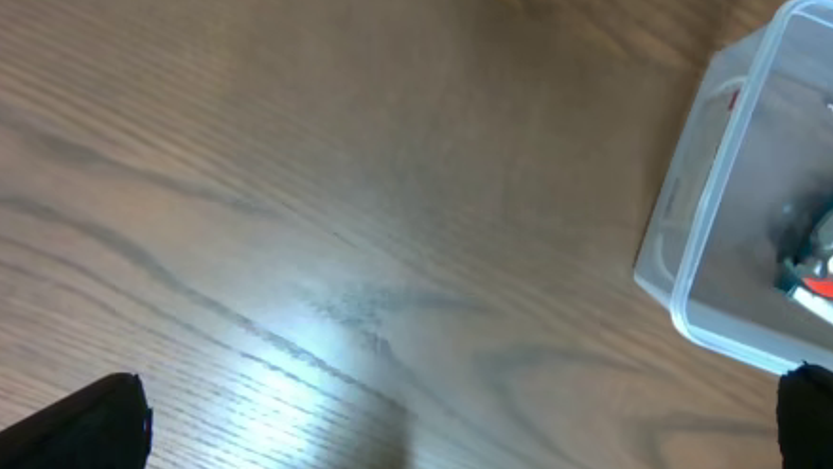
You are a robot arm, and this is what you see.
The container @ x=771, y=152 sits 367 mm from the gripper's fingertips.
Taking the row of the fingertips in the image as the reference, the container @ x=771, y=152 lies above it.
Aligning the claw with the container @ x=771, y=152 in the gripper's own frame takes 190 mm right and 88 mm down.
